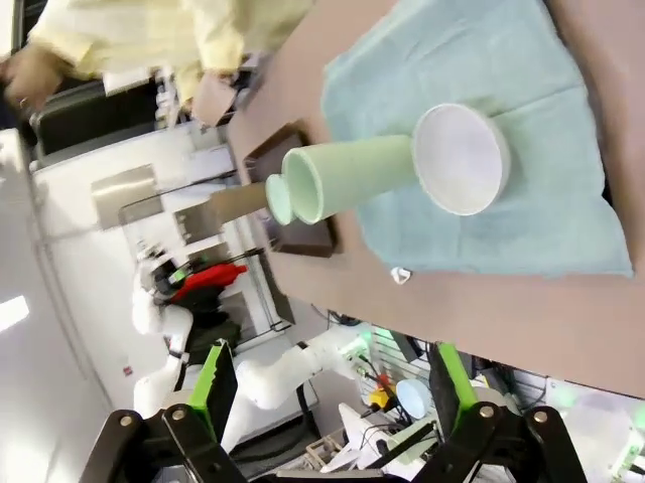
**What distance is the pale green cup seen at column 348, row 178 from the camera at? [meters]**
Roughly 0.391 meters.

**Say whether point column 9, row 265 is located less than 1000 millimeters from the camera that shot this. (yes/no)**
No.

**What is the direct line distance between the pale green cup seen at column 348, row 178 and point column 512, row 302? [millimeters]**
About 247 millimeters, straight-line.

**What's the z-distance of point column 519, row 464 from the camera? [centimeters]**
8.4 centimeters, roughly.

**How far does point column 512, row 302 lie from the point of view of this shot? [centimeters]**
The depth is 40.4 centimeters.

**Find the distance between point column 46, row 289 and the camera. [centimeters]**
It's about 301.1 centimeters away.

